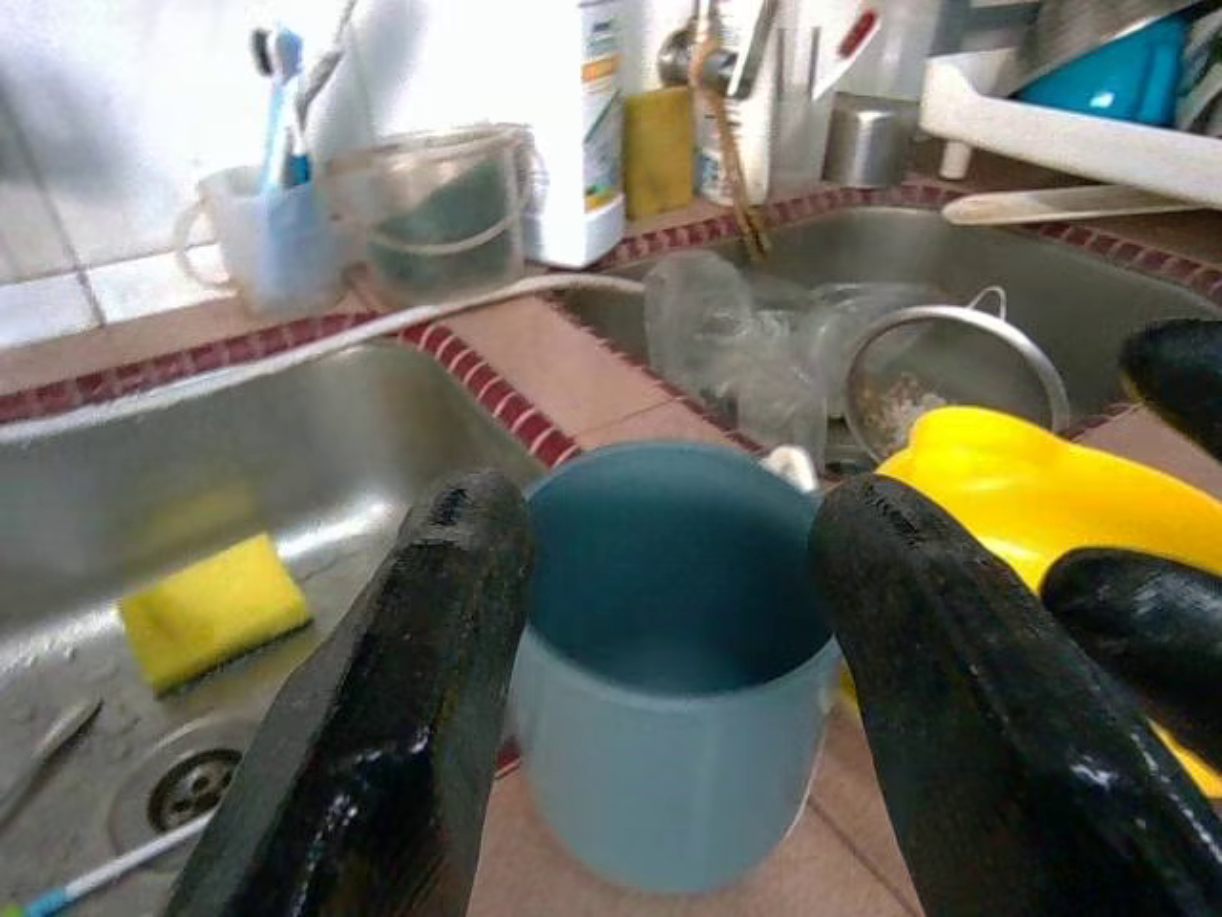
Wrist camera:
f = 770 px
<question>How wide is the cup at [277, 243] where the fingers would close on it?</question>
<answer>Maybe 10.5 centimetres.</answer>
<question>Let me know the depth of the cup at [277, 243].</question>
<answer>About 46.2 centimetres.</answer>
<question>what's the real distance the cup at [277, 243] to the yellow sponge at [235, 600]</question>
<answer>Around 21.9 centimetres, point to point.</answer>
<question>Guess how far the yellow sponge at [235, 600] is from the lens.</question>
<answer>Roughly 47.2 centimetres.</answer>
